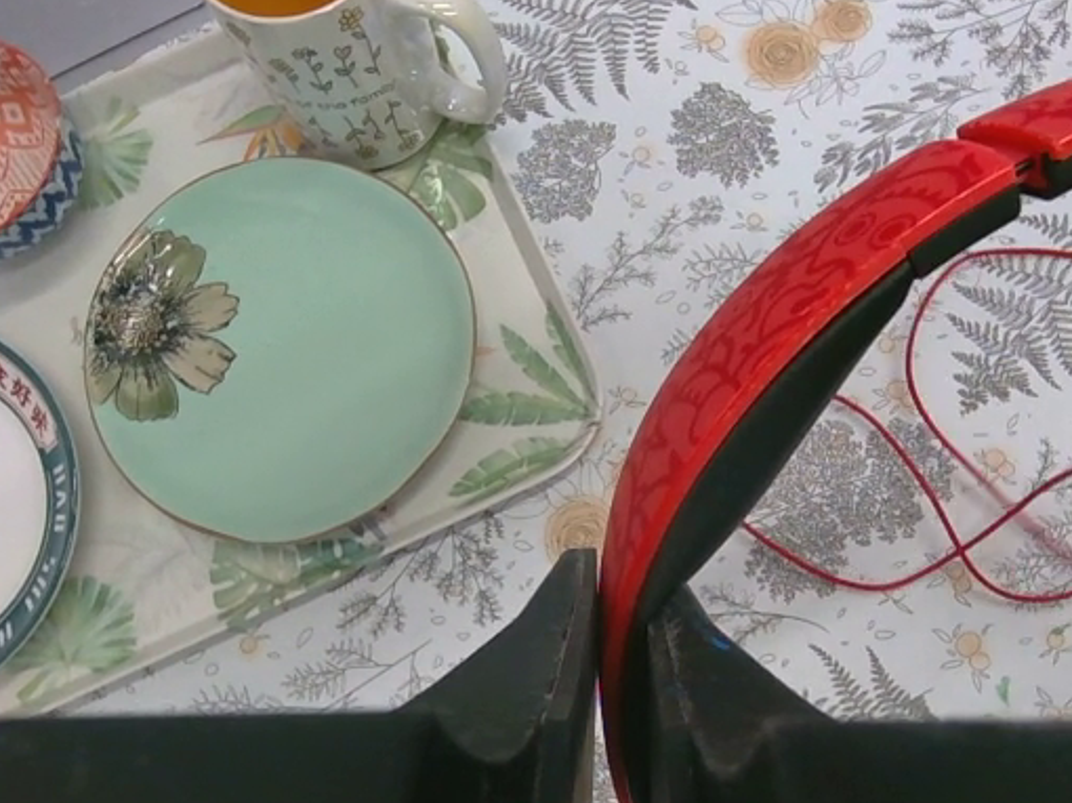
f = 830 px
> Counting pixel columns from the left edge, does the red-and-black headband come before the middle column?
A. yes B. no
B. no
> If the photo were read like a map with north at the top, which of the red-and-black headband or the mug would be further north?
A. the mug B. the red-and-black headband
A. the mug
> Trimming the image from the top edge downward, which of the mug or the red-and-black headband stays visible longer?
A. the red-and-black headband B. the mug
A. the red-and-black headband
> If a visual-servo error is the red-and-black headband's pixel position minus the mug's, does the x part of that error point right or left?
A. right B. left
A. right
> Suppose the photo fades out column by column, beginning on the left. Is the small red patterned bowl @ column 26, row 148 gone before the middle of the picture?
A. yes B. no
A. yes
